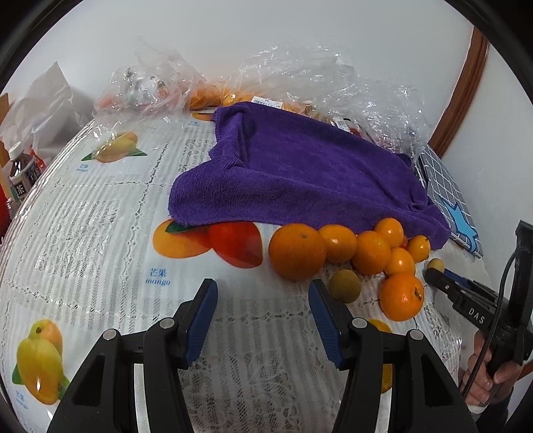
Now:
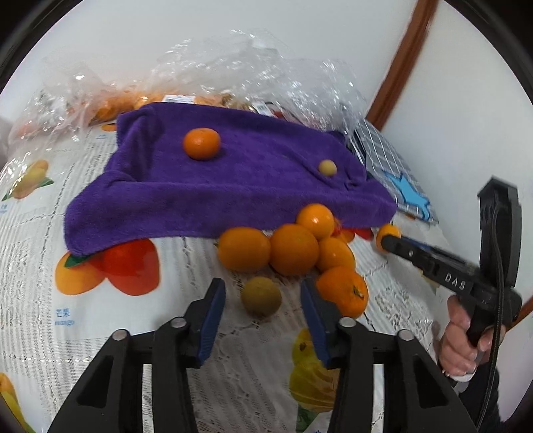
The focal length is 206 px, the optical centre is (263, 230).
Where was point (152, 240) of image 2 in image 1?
[255, 224]
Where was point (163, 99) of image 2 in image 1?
[252, 100]
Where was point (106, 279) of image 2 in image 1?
[211, 249]
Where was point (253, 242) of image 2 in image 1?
[346, 239]
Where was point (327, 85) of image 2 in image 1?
[399, 109]
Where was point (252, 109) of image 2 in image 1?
[332, 123]
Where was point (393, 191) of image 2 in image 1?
[448, 218]
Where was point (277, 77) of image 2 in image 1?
[355, 95]
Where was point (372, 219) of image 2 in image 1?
[431, 240]
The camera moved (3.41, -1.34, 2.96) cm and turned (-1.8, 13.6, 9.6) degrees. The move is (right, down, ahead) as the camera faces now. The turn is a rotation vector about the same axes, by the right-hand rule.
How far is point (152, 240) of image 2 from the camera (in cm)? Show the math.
Match in image 1: (255, 224)
Lens distortion: too large to triangulate
Depth: about 13.4 cm
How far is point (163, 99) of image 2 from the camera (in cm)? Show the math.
Match in image 1: (252, 100)
Lens distortion: too large to triangulate
Depth: about 26.2 cm
